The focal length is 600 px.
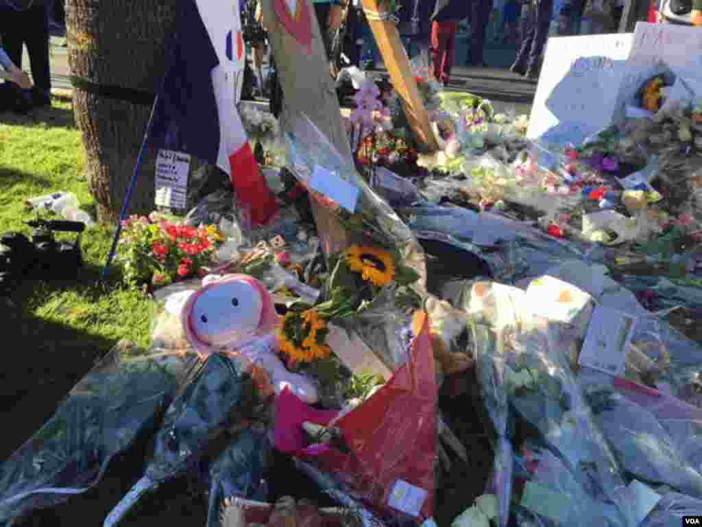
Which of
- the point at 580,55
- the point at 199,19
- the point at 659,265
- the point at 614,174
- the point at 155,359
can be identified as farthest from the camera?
the point at 580,55

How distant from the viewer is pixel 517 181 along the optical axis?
14.0ft

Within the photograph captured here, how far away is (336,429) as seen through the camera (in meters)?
1.70

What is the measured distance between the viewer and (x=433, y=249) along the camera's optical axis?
2.99 meters

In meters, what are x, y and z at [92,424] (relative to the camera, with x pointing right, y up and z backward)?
(-0.76, -0.47, -1.78)

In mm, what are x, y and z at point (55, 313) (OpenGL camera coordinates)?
(-1272, -214, -2598)

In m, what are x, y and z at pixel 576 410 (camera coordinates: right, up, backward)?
(0.73, -0.47, -1.94)

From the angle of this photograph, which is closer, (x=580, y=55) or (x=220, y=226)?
(x=220, y=226)

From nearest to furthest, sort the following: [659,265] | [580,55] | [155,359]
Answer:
[155,359] → [659,265] → [580,55]

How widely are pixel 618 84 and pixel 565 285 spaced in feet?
11.6

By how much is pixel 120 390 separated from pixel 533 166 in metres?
3.52

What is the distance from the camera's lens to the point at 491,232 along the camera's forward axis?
11.1 ft

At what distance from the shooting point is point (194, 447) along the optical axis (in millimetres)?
1691

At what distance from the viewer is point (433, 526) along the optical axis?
160 cm

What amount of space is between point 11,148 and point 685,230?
474 centimetres

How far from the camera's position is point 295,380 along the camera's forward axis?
2.01 metres

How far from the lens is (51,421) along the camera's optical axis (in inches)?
70.2

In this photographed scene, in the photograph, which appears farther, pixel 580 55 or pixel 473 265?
pixel 580 55

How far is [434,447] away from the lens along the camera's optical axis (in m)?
1.76

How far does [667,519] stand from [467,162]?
330 cm

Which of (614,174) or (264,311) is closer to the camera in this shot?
(264,311)

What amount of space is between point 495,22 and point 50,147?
1343 cm

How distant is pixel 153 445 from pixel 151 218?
4.69ft
